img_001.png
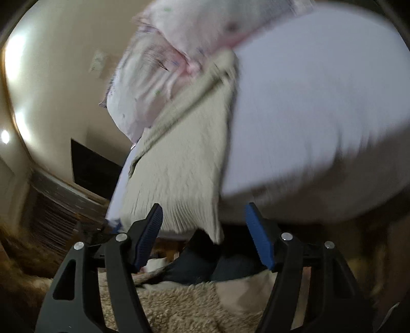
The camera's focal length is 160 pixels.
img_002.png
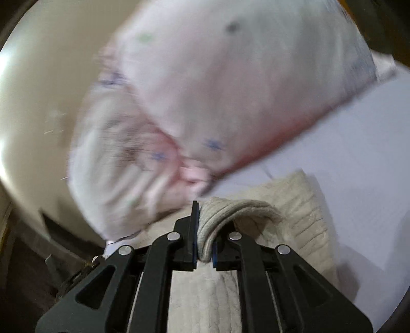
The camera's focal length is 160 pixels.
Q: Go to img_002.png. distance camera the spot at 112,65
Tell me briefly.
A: 269 millimetres, roughly.
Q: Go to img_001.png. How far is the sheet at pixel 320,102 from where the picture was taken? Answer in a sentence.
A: It's roughly 124 millimetres from the lens.
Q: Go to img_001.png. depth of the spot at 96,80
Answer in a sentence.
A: The depth is 646 millimetres.
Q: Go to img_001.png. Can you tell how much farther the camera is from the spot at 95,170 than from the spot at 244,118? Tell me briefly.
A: Looks like 924 millimetres.
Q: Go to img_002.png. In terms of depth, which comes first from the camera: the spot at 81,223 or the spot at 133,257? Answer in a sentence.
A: The spot at 133,257 is nearer the lens.
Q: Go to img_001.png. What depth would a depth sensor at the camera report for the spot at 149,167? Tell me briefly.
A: About 424 millimetres.
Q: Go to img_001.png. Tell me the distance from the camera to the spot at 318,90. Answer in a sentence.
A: The spot at 318,90 sits about 127 millimetres away.
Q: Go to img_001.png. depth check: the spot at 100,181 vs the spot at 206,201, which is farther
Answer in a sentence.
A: The spot at 100,181 is farther.
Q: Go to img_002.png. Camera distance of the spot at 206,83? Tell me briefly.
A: Approximately 189 millimetres.
